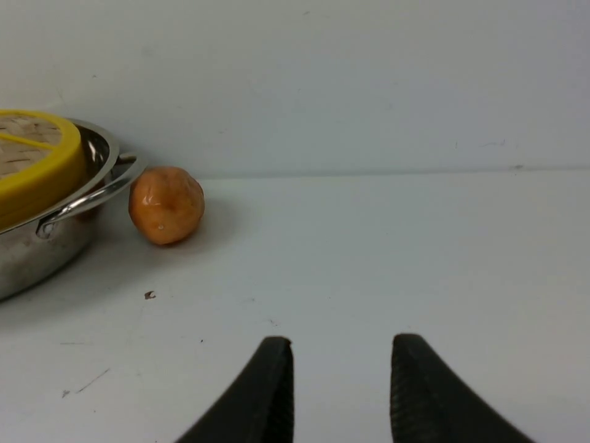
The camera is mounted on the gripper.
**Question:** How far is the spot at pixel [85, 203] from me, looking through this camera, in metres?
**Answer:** around 0.435 m

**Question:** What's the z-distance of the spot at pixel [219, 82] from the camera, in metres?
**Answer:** around 0.579 m

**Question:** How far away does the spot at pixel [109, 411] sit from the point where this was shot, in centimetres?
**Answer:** around 33.7 cm

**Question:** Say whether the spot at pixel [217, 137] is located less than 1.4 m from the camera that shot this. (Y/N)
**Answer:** Y

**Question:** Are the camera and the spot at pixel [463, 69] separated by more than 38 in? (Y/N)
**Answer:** N

